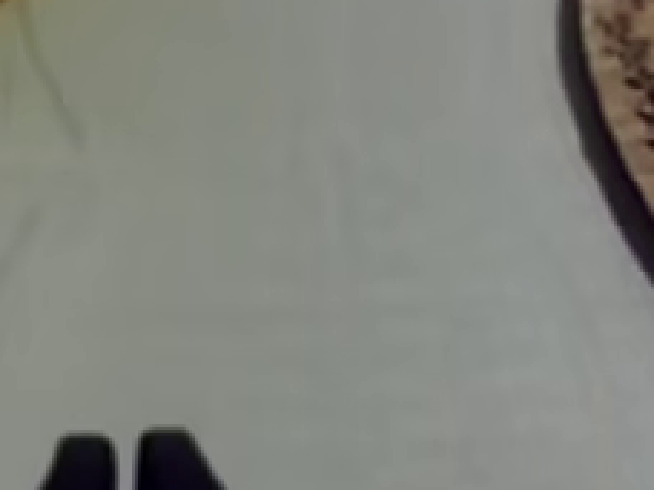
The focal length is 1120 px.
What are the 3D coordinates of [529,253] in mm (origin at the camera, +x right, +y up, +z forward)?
(61, -2, 329)

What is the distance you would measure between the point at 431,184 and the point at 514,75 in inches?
2.36

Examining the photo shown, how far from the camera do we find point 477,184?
34.0cm

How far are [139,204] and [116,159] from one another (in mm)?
18

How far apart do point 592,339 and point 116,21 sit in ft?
0.596

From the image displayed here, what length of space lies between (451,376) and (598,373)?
4.4 cm

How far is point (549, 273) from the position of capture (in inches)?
12.81

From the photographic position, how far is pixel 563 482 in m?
0.286

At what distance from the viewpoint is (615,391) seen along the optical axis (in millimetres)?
305

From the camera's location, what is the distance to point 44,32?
34.8 cm

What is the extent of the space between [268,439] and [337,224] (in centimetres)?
7.2

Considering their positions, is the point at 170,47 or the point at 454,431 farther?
the point at 170,47

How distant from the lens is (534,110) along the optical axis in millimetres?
362

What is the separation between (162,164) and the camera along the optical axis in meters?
0.324

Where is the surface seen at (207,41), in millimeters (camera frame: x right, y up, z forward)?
(-38, 66, 356)

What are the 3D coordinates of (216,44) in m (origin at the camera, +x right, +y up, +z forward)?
(-0.035, 0.065, 0.356)

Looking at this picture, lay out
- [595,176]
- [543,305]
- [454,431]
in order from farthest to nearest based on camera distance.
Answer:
[595,176] → [543,305] → [454,431]

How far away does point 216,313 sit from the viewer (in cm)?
29.9

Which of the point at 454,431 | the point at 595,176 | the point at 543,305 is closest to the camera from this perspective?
the point at 454,431

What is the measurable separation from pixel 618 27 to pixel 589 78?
2.3 cm

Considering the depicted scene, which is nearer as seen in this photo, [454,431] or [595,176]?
[454,431]

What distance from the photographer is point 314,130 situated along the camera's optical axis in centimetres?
34.2

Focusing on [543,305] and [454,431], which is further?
[543,305]
